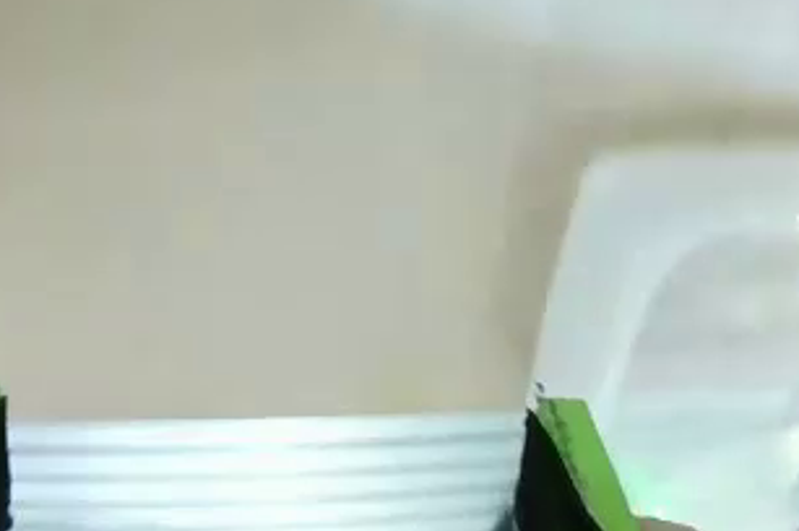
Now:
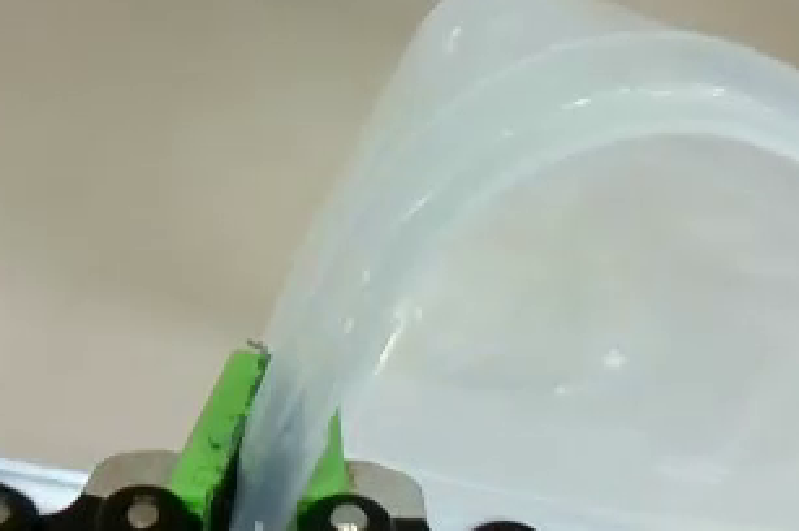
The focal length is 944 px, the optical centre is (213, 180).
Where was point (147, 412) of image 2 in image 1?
[133, 356]
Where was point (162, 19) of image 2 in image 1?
out of view
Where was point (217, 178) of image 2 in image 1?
[146, 127]
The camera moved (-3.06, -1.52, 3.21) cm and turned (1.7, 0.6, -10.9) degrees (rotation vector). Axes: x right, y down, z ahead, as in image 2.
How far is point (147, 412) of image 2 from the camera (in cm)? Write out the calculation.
In image 1: (133, 356)
Lens distortion: small
Without the rotation = (133, 356) rotated by (-1.7, -0.6, 10.9) degrees = (88, 366)
Disparity in x = 88 − 147 = -59 px
Pixels from centre = 88 − 213 = -125 px
Depth = (focal length × move right − pixels from centre × move ahead) / disparity = (944 × (-3.06) − (-125) × 3.21) / (-59) = (-2888.64 − (-401.25)) / (-59) = -2487.39 / (-59) = 42.2 cm
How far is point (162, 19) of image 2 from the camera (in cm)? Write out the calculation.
In image 1: out of view, so can't triangulate
Depth ≈ 33.7 cm
